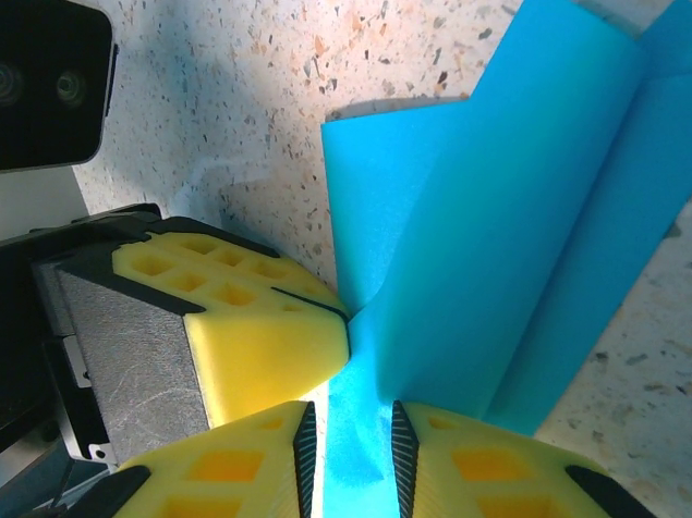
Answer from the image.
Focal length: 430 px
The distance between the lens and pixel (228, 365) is 0.09 m.
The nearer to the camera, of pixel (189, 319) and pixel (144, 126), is pixel (189, 319).
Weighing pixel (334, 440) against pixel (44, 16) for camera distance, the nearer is pixel (44, 16).
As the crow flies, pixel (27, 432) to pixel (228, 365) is 0.07 m.
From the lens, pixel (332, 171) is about 0.11 m away.
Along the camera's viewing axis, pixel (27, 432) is 0.12 m out.
